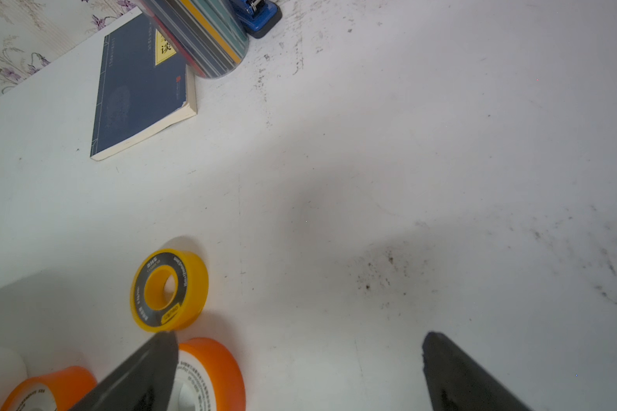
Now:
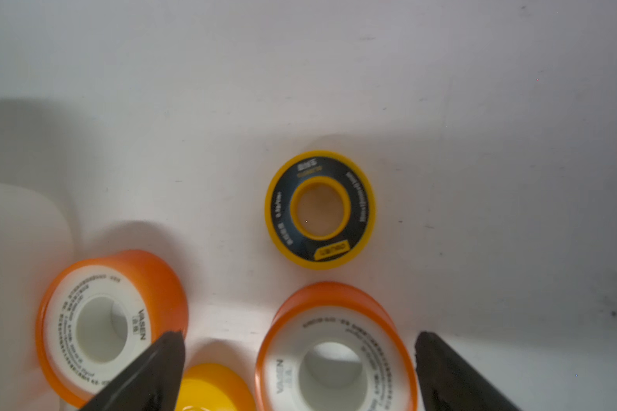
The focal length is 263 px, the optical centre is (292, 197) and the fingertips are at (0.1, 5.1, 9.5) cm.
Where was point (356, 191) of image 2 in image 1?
[179, 267]
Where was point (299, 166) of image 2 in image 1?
[147, 265]
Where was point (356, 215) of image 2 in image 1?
[181, 282]
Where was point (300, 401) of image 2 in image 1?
out of view
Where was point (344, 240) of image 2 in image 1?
[177, 303]
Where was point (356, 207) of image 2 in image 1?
[180, 277]
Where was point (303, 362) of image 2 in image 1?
out of view
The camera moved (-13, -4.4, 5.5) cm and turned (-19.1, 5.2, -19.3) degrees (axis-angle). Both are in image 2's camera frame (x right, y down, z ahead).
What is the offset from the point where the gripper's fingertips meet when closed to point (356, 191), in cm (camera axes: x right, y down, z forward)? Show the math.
Match in image 1: (179, 267)
Lens distortion: small
Without the rotation = (179, 267) rotated by (19.1, -5.2, 19.3) degrees = (148, 134)
Parallax in x = 148 - 356 = -208 px
Pixels from centre = 148 - 292 = -144 px
Depth = (focal length * move right - pixels from centre * move ahead) / parallax = (263 * (-13) - (-144) * 5.5) / (-208) = (-3419 - (-792)) / (-208) = -2627 / (-208) = 12.6 cm
Right of the camera = (x - centre x) * depth / focal length = (356 - 292) * 12.6 / 263 = 3.1 cm
Down from the camera = (y - centre y) * depth / focal length = (191 - 197) * 12.6 / 263 = -0.3 cm
Offset = (right, down, depth) - fingertips = (3.1, -0.3, 12.6) - (0.1, 5.1, 9.5) = (3.0, -5.4, 3.1) cm
Is that point where the fingertips would close? no
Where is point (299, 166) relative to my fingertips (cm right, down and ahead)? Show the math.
Match in image 1: (147, 265)
Lens distortion: small
Without the rotation = (147, 265) rotated by (19.1, -5.2, 19.3) degrees = (114, 120)
Parallax in x = 114 - 299 = -185 px
Pixels from centre = 114 - 292 = -178 px
Depth = (focal length * move right - pixels from centre * move ahead) / parallax = (263 * (-13) - (-178) * 5.5) / (-185) = (-3419 - (-979)) / (-185) = -2440 / (-185) = 13.2 cm
Right of the camera ~ 0.3 cm
Down from the camera ~ -1.4 cm
Offset = (right, down, depth) - fingertips = (0.3, -1.4, 13.2) - (0.1, 5.1, 9.5) = (0.2, -6.5, 3.7) cm
Is that point where the fingertips would close? no
